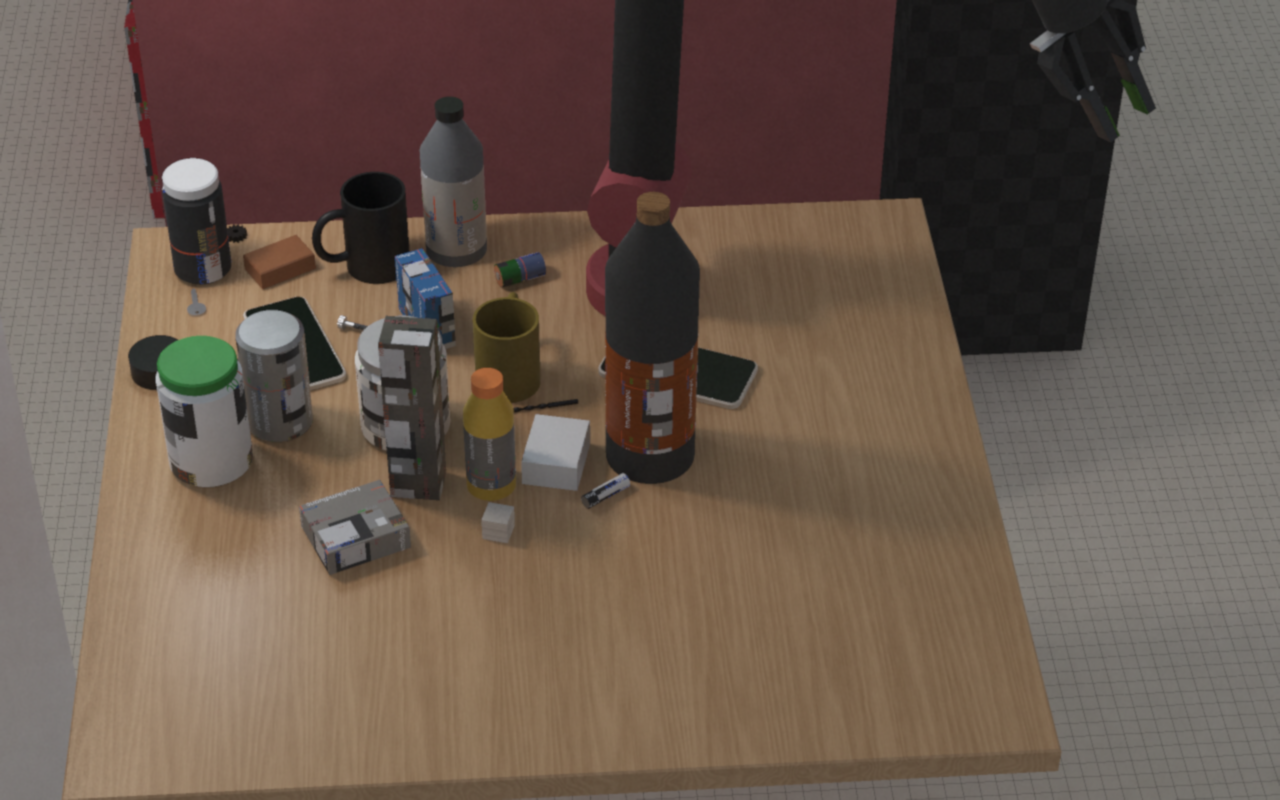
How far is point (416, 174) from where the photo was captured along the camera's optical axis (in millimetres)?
3120

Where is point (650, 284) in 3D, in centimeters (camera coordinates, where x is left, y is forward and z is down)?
(-1.0, 232.4, -10.5)

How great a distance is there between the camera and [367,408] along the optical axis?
2484 millimetres

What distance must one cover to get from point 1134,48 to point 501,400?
2.211 feet

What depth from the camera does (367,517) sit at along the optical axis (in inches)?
94.62

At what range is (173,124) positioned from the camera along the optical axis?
119.92 inches

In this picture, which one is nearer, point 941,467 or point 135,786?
point 135,786

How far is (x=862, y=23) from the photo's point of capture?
9.909 ft

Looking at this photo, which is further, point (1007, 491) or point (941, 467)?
point (1007, 491)

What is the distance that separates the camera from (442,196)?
2670 millimetres

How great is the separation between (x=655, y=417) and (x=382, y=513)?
0.899 ft

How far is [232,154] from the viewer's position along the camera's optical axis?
3081 mm

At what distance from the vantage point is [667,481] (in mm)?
2484

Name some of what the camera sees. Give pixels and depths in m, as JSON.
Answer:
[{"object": "mug", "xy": [509, 344], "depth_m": 2.517}]

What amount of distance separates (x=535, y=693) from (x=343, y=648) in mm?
184

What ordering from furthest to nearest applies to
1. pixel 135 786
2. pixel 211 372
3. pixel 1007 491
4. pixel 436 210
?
pixel 1007 491 > pixel 436 210 > pixel 211 372 > pixel 135 786

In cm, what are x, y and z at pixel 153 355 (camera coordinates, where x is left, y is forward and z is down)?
(49.3, 258.2, -4.5)

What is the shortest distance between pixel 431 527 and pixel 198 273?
0.448 m
